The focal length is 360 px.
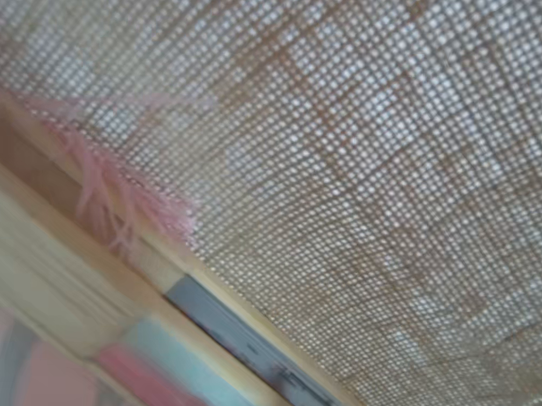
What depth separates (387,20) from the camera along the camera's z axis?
89 mm

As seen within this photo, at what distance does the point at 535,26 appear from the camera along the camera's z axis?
90mm

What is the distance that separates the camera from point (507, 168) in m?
0.093

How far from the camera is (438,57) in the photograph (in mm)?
93

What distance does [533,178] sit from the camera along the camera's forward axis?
0.094 meters

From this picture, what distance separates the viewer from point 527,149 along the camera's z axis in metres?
0.089
